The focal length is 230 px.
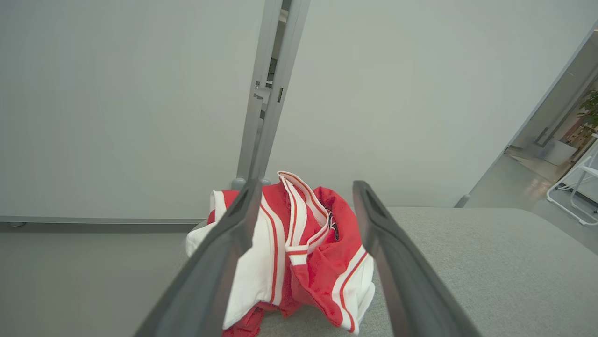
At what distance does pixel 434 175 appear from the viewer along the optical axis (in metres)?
0.783

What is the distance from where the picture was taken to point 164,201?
60.6cm

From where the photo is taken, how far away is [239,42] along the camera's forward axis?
18.24 inches

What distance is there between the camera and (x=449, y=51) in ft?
1.781

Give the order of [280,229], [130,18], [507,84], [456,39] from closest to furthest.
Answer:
1. [280,229]
2. [130,18]
3. [456,39]
4. [507,84]

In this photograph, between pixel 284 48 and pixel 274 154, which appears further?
pixel 274 154

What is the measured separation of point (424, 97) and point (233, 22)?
1.631 feet

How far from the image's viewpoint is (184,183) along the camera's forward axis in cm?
59.5

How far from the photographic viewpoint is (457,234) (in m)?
0.462

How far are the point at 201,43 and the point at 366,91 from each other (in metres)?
0.376

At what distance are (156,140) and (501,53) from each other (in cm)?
89.1

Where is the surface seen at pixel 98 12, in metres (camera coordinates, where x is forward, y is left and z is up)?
(0.377, 0.347, 0.298)

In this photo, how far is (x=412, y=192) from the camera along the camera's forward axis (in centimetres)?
80.2

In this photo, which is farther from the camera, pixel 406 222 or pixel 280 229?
pixel 406 222

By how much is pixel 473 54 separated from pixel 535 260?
0.493m

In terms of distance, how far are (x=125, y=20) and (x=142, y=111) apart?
16.4 cm

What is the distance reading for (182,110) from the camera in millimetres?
503

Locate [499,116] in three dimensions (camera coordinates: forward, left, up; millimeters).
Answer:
(714, -634, 219)

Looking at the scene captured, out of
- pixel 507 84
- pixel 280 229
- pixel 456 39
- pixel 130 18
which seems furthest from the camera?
pixel 507 84

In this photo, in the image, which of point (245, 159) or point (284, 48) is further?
point (245, 159)

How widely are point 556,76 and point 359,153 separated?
70.1cm

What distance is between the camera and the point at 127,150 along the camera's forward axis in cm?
51.6

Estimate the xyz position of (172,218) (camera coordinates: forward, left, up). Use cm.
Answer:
(63.9, 35.3, -9.1)
